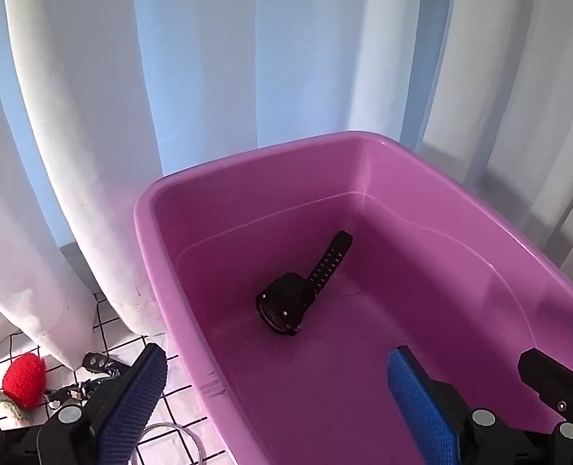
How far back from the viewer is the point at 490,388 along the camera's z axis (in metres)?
0.255

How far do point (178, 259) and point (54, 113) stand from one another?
0.495ft

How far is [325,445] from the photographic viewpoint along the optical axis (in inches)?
10.17

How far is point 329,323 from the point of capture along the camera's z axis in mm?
361

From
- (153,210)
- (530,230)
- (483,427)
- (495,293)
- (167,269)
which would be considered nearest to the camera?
(483,427)

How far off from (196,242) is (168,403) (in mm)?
161

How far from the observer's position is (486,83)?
0.308m

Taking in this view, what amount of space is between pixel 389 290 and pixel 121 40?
0.349 metres

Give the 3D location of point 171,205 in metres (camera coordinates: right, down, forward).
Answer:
(-0.084, -0.020, 0.234)

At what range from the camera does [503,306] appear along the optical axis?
23.6 cm

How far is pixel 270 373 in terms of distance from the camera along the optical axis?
311mm

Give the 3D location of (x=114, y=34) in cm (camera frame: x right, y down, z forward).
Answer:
(-10.6, -12.8, 16.3)

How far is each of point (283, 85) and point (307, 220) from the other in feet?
0.443

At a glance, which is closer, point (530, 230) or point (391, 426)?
point (391, 426)

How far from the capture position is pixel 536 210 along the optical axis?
313 mm

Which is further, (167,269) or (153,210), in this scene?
(153,210)

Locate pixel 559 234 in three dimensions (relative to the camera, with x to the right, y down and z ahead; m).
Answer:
(0.352, -0.007, 0.324)

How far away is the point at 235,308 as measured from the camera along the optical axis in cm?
34.4

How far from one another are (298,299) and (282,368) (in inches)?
2.84

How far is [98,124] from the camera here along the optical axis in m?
0.181

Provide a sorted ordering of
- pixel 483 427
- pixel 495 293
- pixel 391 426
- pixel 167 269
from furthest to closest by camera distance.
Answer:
1. pixel 391 426
2. pixel 495 293
3. pixel 167 269
4. pixel 483 427

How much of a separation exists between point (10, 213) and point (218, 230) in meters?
0.181

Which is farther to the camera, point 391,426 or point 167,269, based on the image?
point 391,426
